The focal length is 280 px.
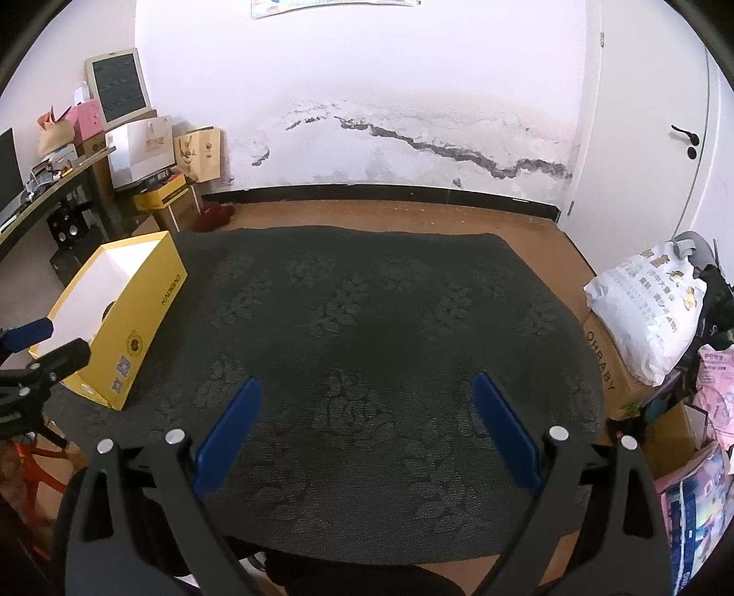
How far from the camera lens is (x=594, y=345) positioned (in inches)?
27.13

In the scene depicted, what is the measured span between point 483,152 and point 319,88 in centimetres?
102.0

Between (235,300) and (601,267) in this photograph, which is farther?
(601,267)

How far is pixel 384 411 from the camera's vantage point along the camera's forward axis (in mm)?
304

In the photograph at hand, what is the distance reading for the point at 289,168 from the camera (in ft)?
5.11

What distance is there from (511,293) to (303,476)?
0.42 meters

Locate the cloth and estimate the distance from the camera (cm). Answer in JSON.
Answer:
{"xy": [367, 321], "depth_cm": 40.1}

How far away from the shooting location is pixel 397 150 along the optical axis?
4.792 ft

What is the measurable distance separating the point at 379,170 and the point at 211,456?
1.71 meters

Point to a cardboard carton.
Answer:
(610, 367)

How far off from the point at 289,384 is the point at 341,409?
74 mm

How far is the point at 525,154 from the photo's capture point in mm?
1360

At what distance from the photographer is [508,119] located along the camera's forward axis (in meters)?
1.23

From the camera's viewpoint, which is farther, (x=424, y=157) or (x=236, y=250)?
(x=424, y=157)

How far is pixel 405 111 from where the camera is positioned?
50.87 inches

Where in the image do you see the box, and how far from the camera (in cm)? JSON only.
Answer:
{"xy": [147, 317], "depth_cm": 35.2}

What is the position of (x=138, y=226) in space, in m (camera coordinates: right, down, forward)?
(-1.171, -0.379, 1.037)

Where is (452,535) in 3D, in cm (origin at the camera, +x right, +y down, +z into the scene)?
(8.3, 23.3, 19.6)

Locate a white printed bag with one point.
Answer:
(642, 312)

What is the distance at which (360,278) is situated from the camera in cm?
46.8

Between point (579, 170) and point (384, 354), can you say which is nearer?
point (384, 354)
